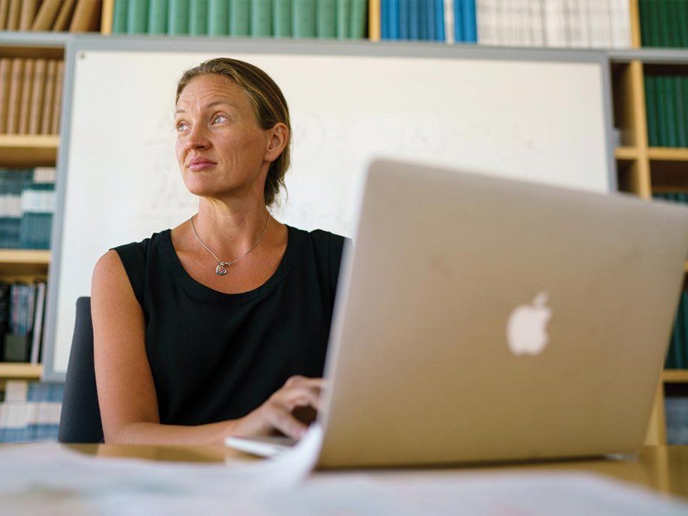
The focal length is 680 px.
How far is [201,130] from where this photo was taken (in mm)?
1432

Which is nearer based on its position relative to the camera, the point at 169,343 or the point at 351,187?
the point at 169,343

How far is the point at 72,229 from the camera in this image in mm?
2324

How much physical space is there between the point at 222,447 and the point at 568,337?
37 centimetres

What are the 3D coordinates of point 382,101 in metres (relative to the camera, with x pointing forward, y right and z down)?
(2.45, 0.14, -0.56)

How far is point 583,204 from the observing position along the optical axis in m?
0.60

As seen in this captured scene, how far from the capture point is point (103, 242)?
7.66ft

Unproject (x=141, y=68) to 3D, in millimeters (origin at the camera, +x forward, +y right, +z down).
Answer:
(2431, -718, -673)

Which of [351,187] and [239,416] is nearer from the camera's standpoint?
[239,416]

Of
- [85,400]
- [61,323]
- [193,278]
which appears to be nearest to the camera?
[85,400]

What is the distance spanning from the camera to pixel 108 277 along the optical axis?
1.21 m

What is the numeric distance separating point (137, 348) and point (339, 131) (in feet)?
4.78

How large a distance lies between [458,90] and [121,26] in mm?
1245

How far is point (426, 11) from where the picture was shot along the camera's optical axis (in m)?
2.54

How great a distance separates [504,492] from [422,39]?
7.60 feet

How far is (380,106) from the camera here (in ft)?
8.03

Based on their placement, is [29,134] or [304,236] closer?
[304,236]

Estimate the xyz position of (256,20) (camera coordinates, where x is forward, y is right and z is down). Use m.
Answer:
(2.49, -0.32, -0.86)

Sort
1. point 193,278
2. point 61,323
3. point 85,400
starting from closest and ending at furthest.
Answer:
point 85,400
point 193,278
point 61,323

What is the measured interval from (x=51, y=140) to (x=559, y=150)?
1.79 meters

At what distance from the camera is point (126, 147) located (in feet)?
7.86

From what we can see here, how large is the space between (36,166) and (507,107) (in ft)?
5.86

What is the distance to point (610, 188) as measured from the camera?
243cm
